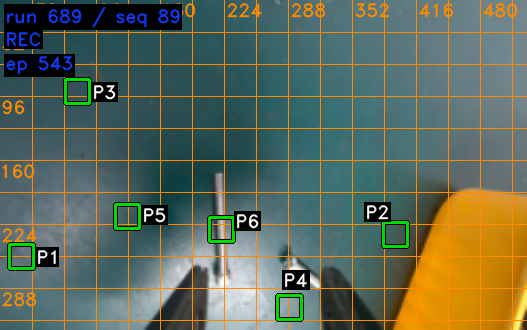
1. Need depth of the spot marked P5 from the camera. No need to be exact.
about 11 cm
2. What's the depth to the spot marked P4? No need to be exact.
about 15 cm
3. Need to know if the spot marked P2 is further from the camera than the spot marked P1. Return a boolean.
true
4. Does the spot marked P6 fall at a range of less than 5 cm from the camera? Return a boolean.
false
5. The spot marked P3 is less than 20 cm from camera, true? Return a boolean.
true
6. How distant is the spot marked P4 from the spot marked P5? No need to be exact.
about 11 cm
